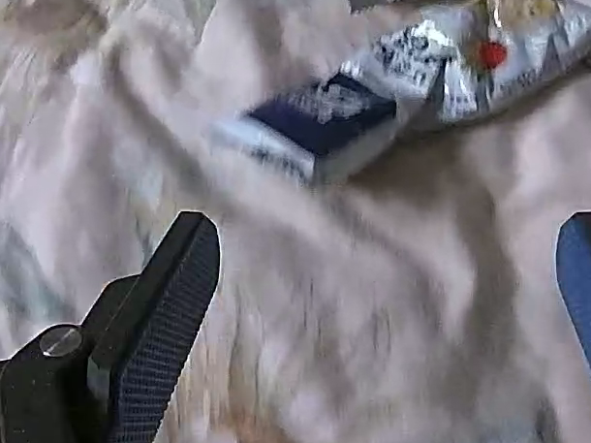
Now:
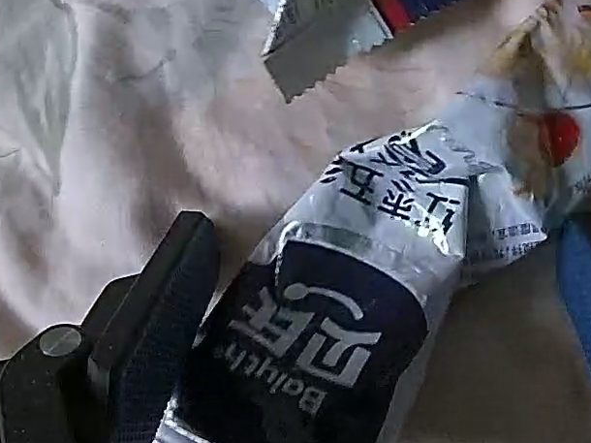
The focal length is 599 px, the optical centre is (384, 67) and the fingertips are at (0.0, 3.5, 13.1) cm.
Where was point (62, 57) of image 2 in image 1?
out of view
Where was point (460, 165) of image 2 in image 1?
[438, 50]
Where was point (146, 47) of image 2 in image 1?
out of view
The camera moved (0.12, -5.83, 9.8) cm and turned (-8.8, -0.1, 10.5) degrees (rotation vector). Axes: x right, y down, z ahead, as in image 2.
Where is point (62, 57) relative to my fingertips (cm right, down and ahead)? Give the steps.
Same point in image 1: out of view, so can't triangulate
Estimated depth ≈ 14.0 cm
Right of the camera ≈ -8.4 cm
Down from the camera ≈ -0.2 cm
From the fingertips = (right, down, depth) - fingertips = (-8.4, -0.2, 14.0) - (0.0, 3.5, 13.1) = (-8.4, -3.7, 0.9) cm
Between the fingers? no
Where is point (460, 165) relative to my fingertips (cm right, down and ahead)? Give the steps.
Same point in image 1: (438, 50)
Lens distortion: small
Without the rotation = (438, 50) rotated by (8.8, 0.1, -10.5) degrees = (427, -53)
Shift in y = -53 - 165 = -218 px
Pixels from centre = -53 - 67 = -120 px
Depth = (focal length × move down - pixels from centre × move ahead) / shift = (599 × (-5.83) - (-120) × 9.8) / (-218) = (-3492.17 - (-1176)) / (-218) = -2316.17 / (-218) = 10.6 cm
Right of the camera = (x - centre x) × depth / focal length = (460 - 384) × 10.6 / 599 = 1.3 cm
Down from the camera = (y - centre y) × depth / focal length = (165 - 67) × 10.6 / 599 = 1.7 cm
From the fingertips = (right, down, depth) - fingertips = (1.3, 1.7, 10.6) - (0.0, 3.5, 13.1) = (1.3, -1.8, -2.5) cm
Between the fingers? no
